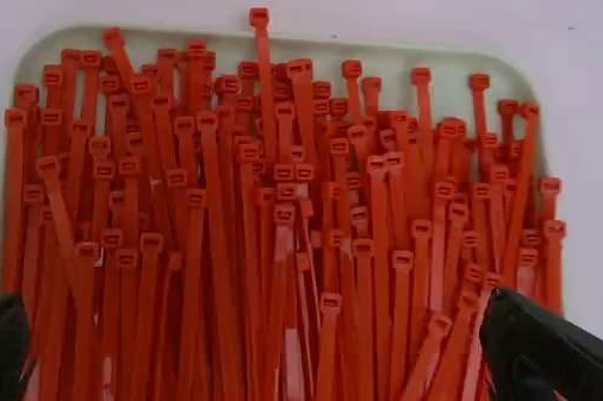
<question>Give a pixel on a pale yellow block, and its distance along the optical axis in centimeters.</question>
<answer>Pale yellow block not found</answer>
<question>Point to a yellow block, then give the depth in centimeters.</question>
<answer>No yellow block in view</answer>
